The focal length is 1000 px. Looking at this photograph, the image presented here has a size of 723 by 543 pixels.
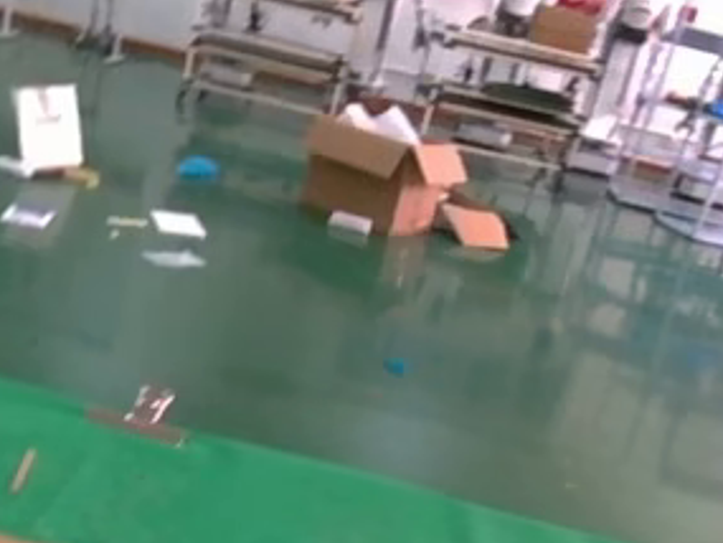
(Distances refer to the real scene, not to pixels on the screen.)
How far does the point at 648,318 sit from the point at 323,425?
2305 mm

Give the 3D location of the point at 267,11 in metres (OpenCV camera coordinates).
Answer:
(-0.644, -1.741, 6.862)

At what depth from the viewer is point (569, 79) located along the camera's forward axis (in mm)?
7007

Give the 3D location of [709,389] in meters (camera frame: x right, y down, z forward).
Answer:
(1.329, 0.459, 3.891)

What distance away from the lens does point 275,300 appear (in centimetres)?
355.0

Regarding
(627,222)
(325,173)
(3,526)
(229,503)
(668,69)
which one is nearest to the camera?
(3,526)

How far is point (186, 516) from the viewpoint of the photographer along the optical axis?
610mm

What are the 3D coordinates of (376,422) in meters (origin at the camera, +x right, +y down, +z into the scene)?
(0.041, 0.431, 2.813)

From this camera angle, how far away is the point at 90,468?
0.635 metres

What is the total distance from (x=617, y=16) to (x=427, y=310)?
369.5 centimetres

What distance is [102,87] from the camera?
20.210 feet

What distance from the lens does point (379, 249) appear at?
4522mm

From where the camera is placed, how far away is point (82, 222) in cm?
381.0

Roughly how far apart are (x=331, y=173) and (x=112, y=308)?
1670 millimetres

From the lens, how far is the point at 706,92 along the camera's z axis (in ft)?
22.186

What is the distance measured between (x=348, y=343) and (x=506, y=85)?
3.988m

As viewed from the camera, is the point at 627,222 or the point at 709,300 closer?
the point at 709,300

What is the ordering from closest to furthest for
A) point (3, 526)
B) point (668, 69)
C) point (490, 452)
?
1. point (3, 526)
2. point (490, 452)
3. point (668, 69)

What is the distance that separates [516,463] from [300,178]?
9.286ft

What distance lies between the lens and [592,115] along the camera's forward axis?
22.835ft

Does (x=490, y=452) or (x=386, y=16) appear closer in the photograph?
(x=490, y=452)

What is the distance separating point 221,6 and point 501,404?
14.604 feet
